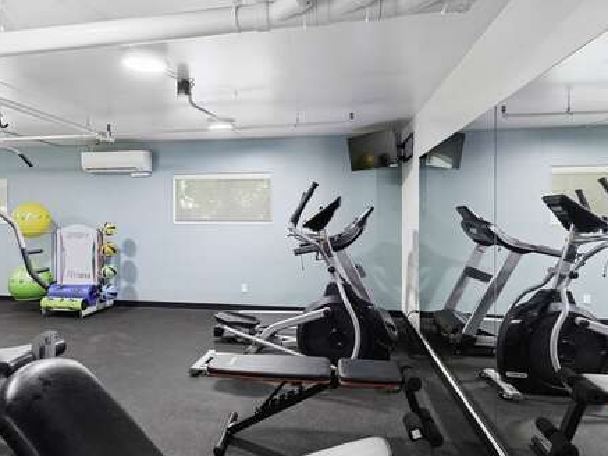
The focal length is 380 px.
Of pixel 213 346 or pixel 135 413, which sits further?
pixel 213 346

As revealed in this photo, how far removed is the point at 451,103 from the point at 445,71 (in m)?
0.26

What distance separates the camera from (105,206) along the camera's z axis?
576 cm

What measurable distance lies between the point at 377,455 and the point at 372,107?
3628 millimetres

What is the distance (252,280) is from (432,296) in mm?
2472

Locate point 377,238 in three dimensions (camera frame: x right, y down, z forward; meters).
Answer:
(1.00, 0.14, 5.63)

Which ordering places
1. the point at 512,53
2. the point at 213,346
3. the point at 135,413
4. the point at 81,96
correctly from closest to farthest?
the point at 512,53 → the point at 135,413 → the point at 81,96 → the point at 213,346

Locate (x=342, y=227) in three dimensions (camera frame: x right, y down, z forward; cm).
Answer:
(51, -1, 558)

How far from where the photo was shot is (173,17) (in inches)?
67.1

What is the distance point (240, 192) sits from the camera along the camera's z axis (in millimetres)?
5759

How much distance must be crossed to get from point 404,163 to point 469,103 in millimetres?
2447

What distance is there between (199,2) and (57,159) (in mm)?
5101

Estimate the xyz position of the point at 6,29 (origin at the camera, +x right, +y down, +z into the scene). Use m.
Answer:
(-1.83, -1.22, 2.09)

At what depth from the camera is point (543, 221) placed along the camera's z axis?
256cm

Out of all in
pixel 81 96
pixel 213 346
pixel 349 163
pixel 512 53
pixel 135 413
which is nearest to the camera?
pixel 512 53

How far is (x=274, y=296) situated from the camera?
5.65 m

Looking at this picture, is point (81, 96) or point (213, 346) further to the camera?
point (213, 346)

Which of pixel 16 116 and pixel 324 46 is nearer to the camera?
pixel 324 46

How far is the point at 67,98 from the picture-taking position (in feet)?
11.6

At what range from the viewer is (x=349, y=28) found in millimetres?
2431

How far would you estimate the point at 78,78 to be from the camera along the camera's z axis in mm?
3011

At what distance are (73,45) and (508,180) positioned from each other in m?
2.67

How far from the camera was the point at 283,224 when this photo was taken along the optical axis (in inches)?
221
